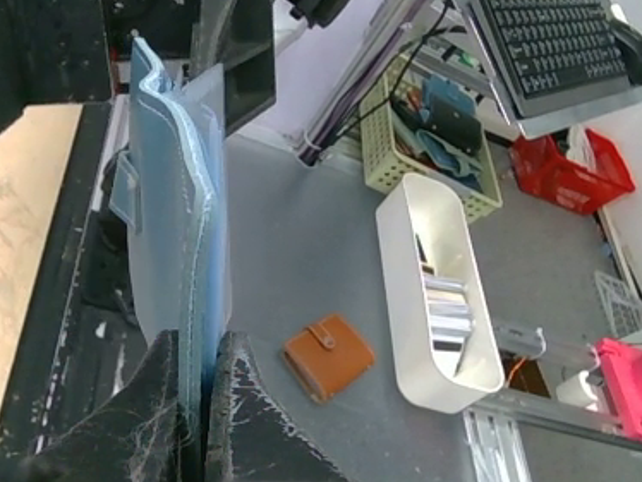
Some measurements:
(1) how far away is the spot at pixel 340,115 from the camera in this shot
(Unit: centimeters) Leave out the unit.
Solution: 97.6
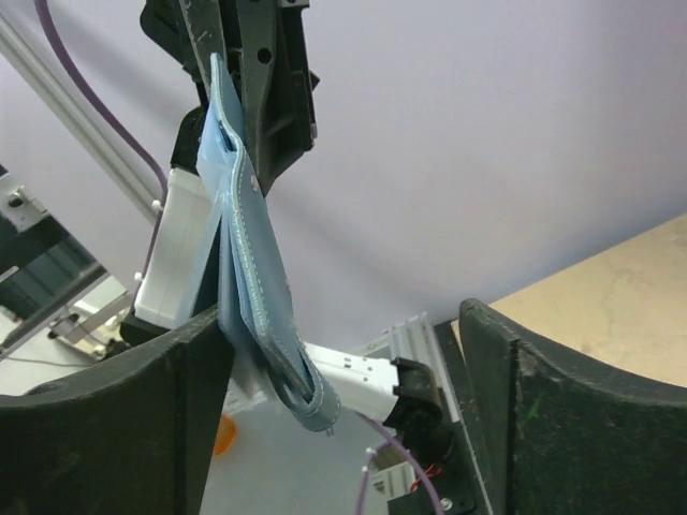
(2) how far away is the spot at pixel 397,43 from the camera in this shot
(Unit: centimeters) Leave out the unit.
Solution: 60.2
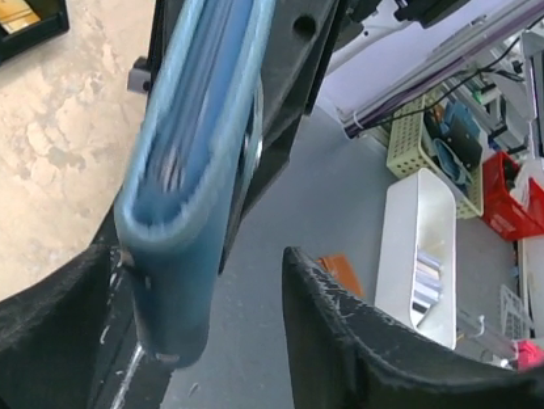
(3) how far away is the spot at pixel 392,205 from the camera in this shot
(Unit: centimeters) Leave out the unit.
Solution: 96.0
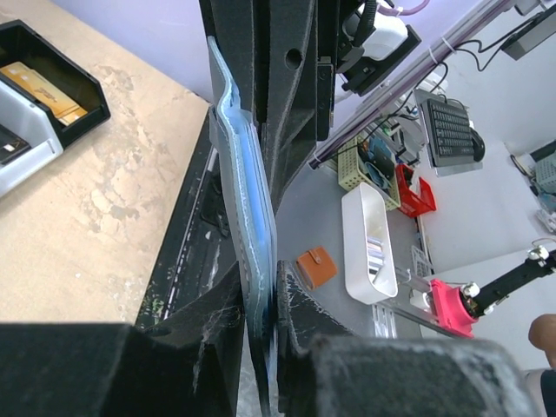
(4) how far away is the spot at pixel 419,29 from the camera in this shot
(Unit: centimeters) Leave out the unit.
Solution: 72.2
